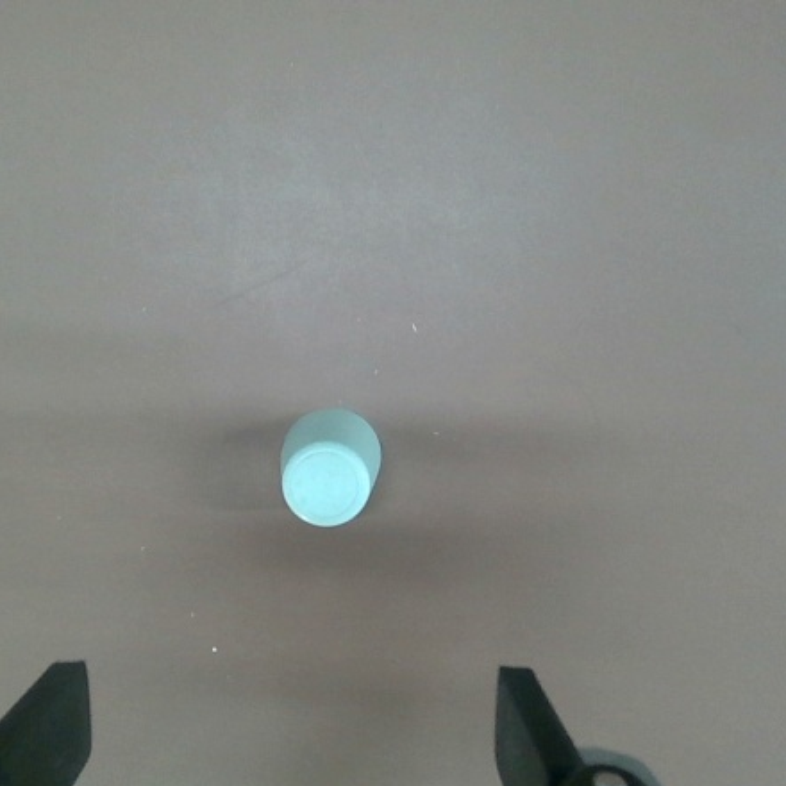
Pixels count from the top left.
Input: side-to-side offset of the light blue cup near column 331, row 451 from fingertips
Report lengths in centimeters. Answer in JSON. Use signs: + is right.
Output: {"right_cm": 0.4}
Input: how far ahead along the gripper direction is the light blue cup near column 331, row 451
Report lengths in centimeters. Answer in JSON.
Output: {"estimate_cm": 27.6}
